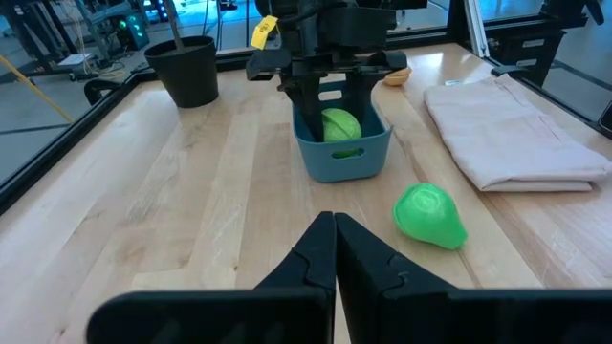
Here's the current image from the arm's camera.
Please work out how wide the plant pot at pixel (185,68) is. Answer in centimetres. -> Close to 9.5 centimetres.
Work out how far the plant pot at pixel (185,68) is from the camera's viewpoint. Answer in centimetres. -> Estimated at 51.1 centimetres.
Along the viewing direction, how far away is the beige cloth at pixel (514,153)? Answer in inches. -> Close to 13.0 inches.
